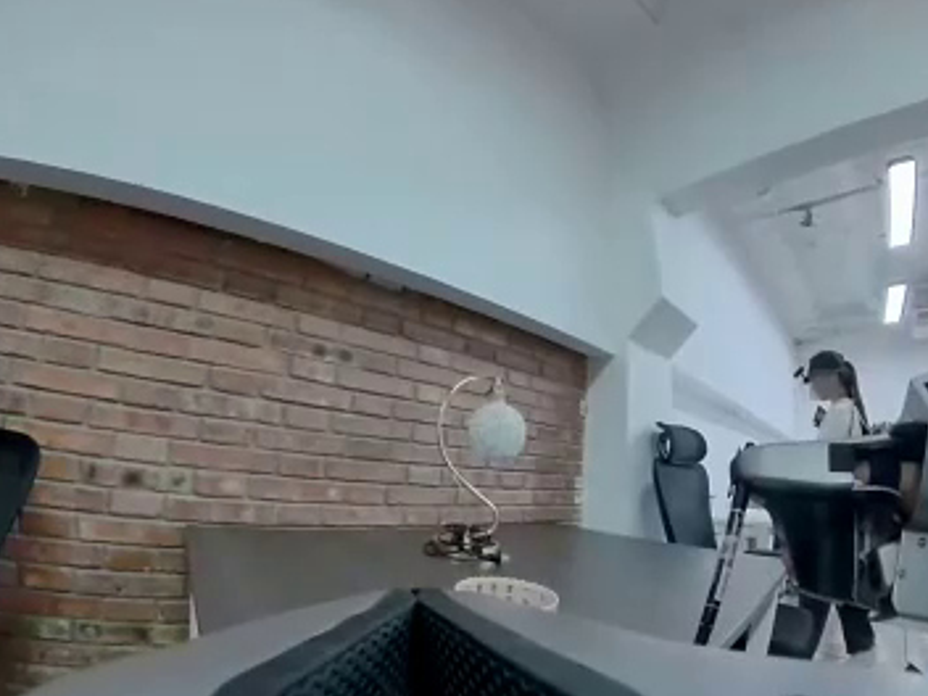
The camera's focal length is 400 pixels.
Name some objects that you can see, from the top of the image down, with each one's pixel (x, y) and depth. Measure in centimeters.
white shade table lamp: [496, 431]; 85.6 cm
black office chair: [681, 481]; 134.0 cm

